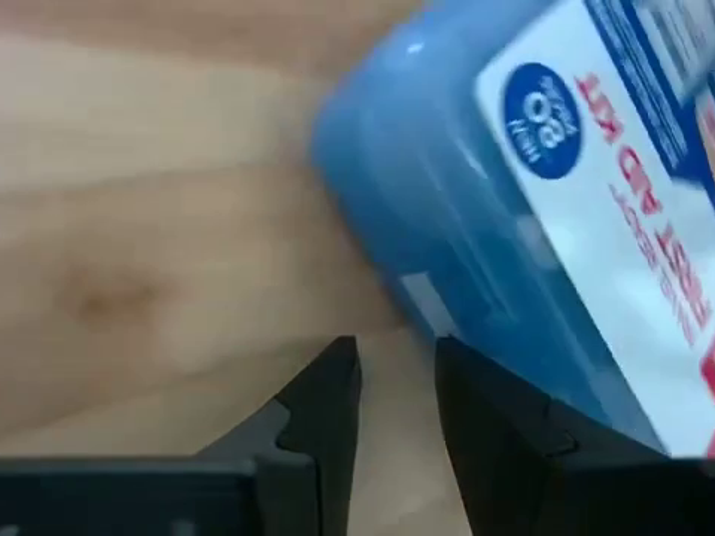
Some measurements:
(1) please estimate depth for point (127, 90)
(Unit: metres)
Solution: 0.094
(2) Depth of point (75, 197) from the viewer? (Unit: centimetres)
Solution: 8.9
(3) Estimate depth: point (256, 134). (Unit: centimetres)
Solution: 10.8
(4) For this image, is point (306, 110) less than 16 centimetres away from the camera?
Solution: Yes.
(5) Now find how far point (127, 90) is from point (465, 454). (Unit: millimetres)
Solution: 94
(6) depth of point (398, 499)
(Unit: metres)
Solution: 0.125
